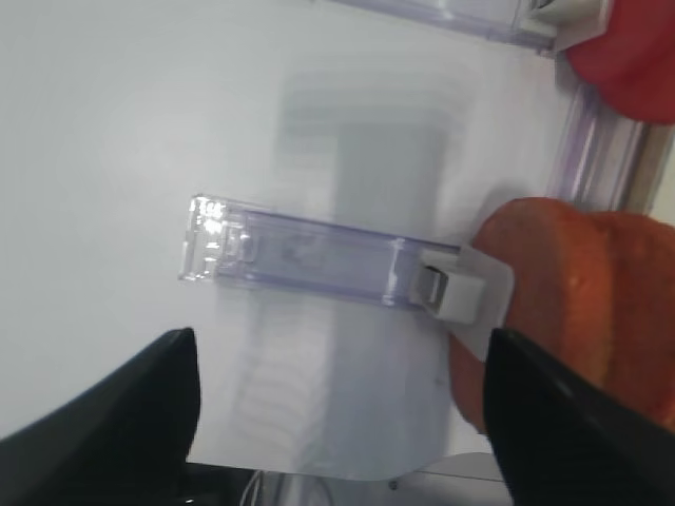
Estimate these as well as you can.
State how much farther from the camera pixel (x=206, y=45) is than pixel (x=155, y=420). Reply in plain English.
13.0 centimeters more distance.
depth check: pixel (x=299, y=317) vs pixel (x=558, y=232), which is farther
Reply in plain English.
It would be pixel (x=299, y=317).
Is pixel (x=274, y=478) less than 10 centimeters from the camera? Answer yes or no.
no
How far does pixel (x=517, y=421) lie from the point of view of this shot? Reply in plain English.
It's roughly 10.2 centimeters from the lens.
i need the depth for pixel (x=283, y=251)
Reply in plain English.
Roughly 24.0 centimeters from the viewpoint.
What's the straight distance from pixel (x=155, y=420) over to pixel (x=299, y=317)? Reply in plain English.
The distance is about 15.5 centimeters.
